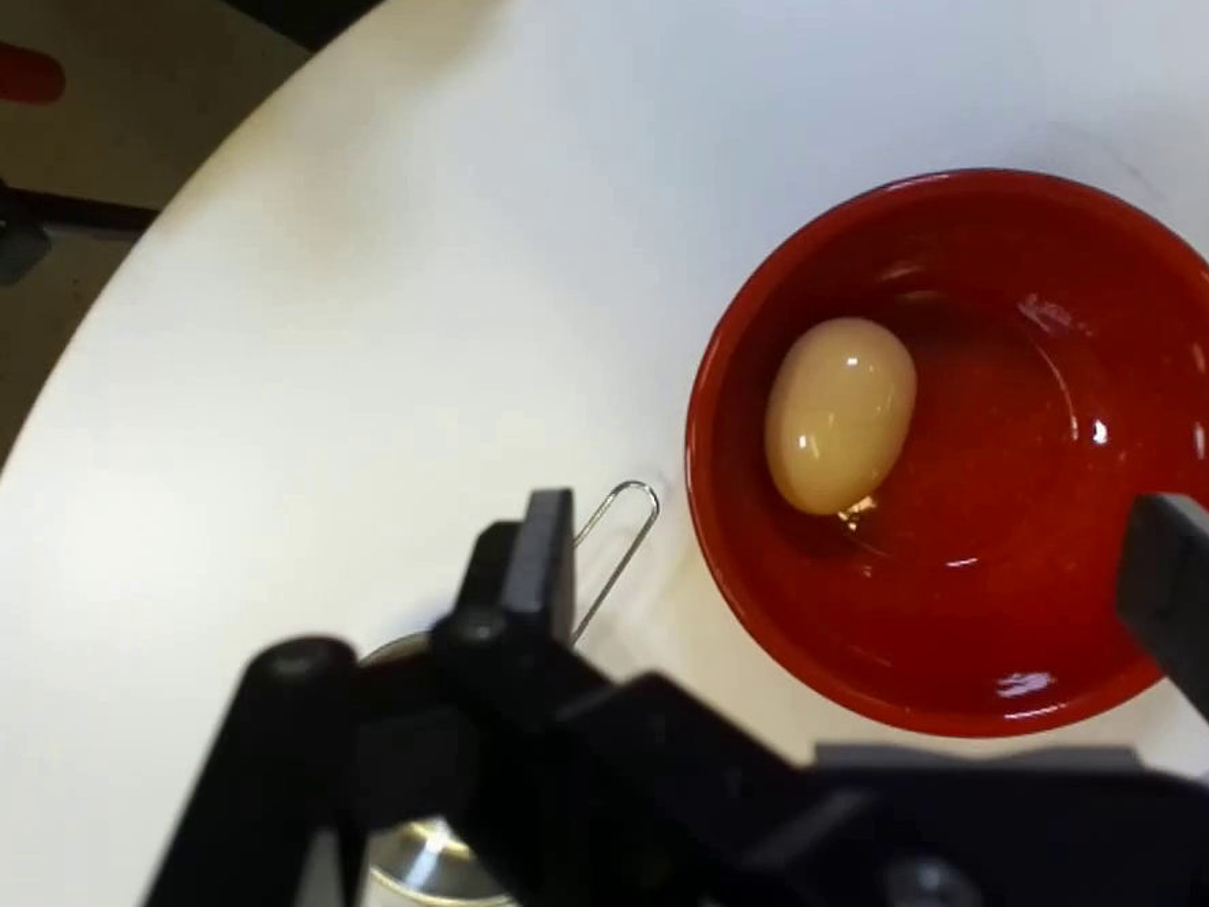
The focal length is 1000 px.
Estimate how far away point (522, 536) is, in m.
0.143
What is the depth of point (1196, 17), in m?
0.323
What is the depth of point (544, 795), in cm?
9.9
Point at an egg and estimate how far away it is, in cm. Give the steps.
Position in the image: (843, 416)
Opposite edges: (801, 512), (873, 322)
Apparent size = sqrt((873 - 801)^2 + (512 - 322)^2) = 203 px
Real size: about 6.7 cm
Distance from the camera = focal length * real size / apparent size = 1000 * 6.7 / 203 = 33.0 cm
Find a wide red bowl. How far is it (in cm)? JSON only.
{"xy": [1051, 554], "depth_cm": 33.6}
